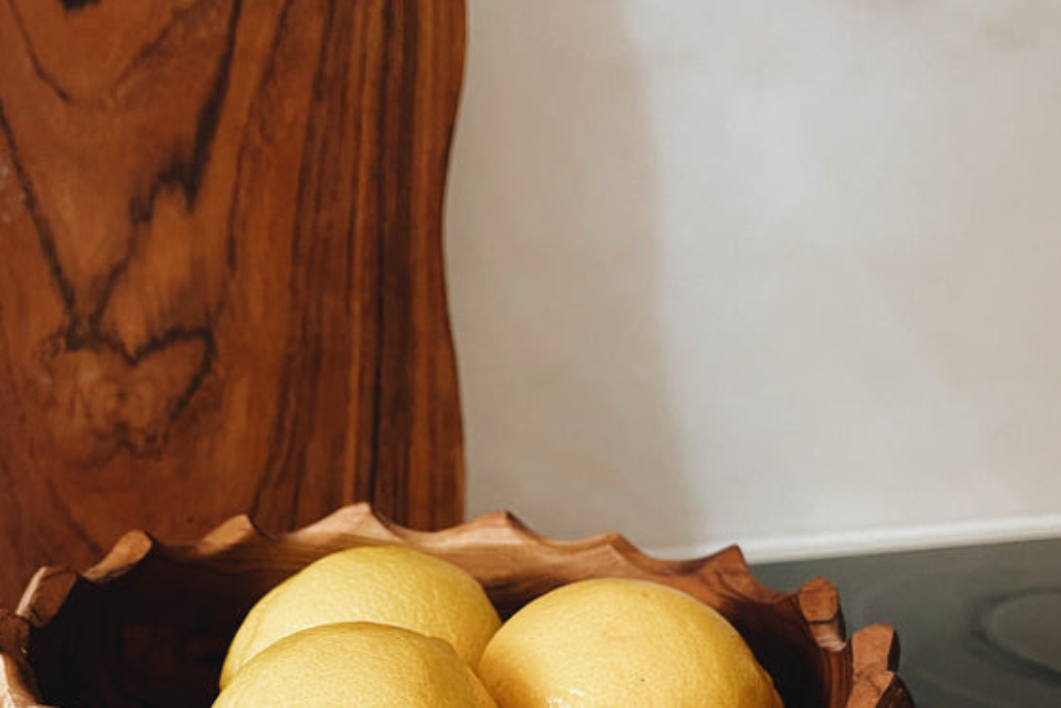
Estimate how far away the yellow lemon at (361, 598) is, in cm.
56.2
